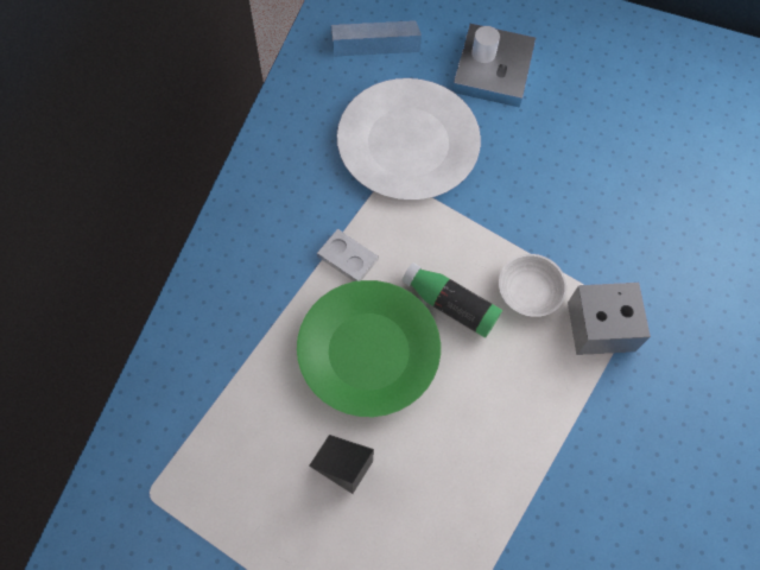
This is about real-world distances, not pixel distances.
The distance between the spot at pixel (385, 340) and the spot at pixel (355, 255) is 12.6 centimeters.
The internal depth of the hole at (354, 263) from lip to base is 0.5 centimeters.
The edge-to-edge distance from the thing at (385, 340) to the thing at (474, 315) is 0.5 centimeters.
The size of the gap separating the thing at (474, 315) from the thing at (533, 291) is 1.2 centimeters.
